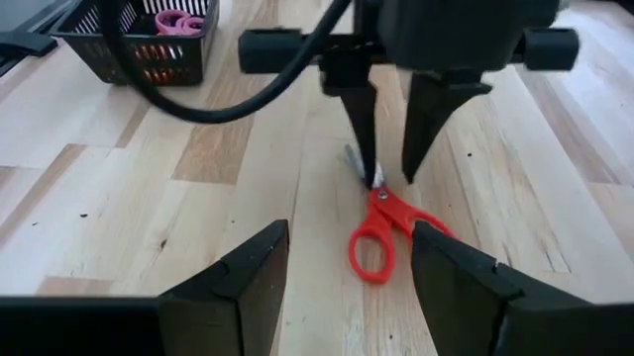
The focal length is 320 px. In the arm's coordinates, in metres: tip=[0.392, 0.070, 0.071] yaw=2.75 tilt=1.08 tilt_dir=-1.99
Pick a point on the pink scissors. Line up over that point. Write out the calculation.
Pink scissors: at (176, 24)
Spot straight below the gripper: (329, 318)
Gap right in the picture ≈ -0.159 m
Gap up in the picture ≈ 0.295 m
Picture right, in the arm's axes = (cos(yaw), sin(yaw)) = (cos(2.75), sin(2.75)) = (-0.924, 0.382)
Picture up, in the arm's axes = (-sin(yaw), cos(yaw)) = (-0.382, -0.924)
Move = gap right * picture right + gap up * picture up = -0.159 * (-0.924, 0.382) + 0.295 * (-0.382, -0.924) = (0.034, -0.333) m
Target = tip + move = (0.392, 0.070) + (0.034, -0.333) = (0.426, -0.263) m
Distance to move = sqrt(0.034^2 + (-0.333)^2) = 0.335 m
Lined up before moving (within 0.02 m)? 0.335 >= 0.02, so no
